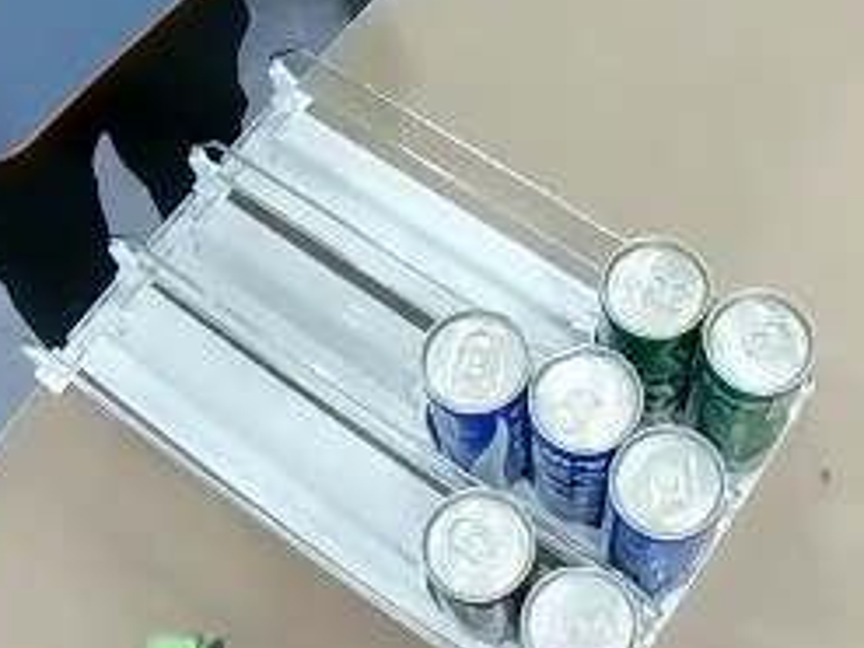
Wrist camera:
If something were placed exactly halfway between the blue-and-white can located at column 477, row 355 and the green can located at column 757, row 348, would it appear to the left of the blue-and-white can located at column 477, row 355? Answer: no
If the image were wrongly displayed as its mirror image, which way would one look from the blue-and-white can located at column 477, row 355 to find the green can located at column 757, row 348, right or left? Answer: left
